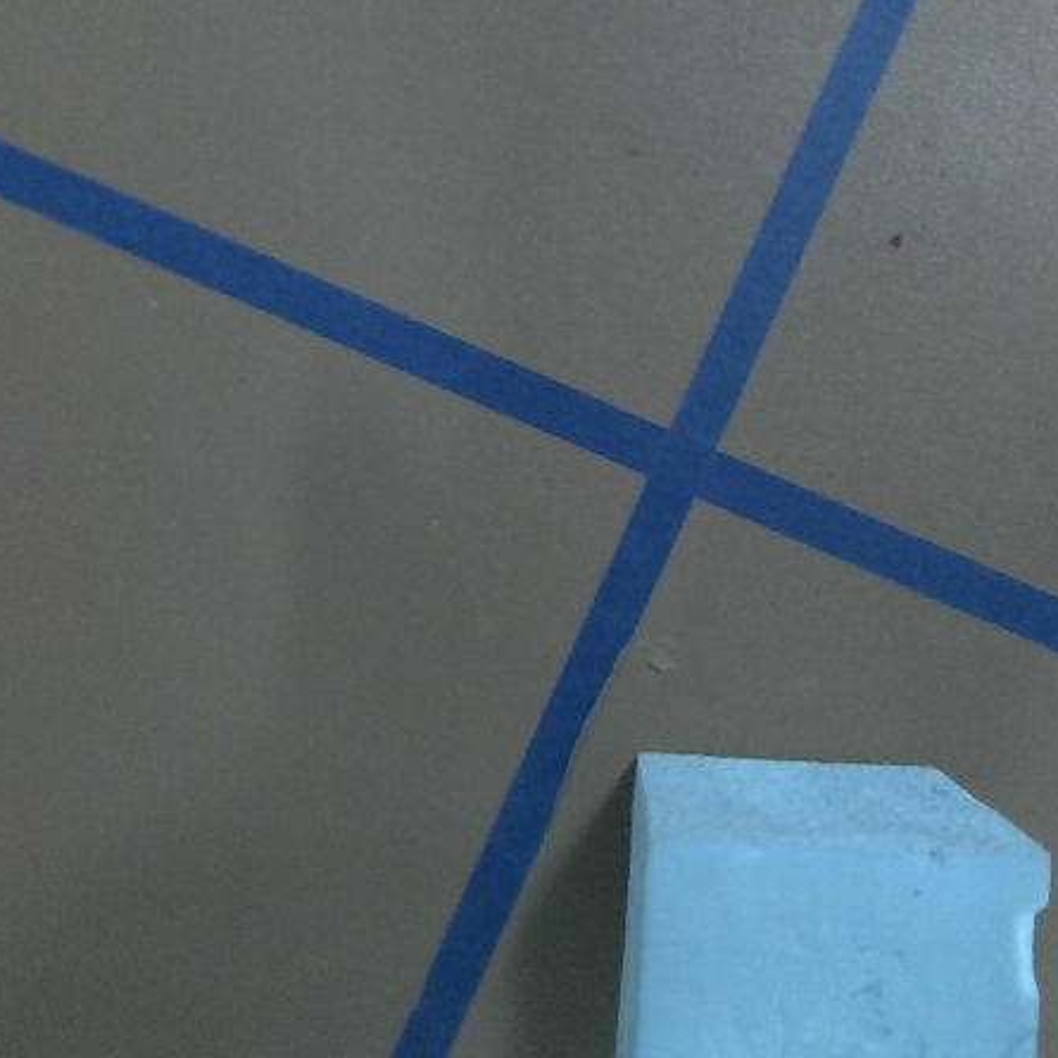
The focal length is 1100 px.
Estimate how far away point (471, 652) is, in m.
0.211
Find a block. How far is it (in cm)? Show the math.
Location: (823, 909)
Edges: (629, 905), (1032, 925)
Span in pixels = sqrt((1032 - 629)^2 + (925 - 905)^2) = 403 px
Physical span ≈ 5.8 cm
Distance = focal length * physical span / span in pixels = 1100 * 5.8 / 403 = 15.8 cm
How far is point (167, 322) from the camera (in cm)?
20.8
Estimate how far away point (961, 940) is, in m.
0.157
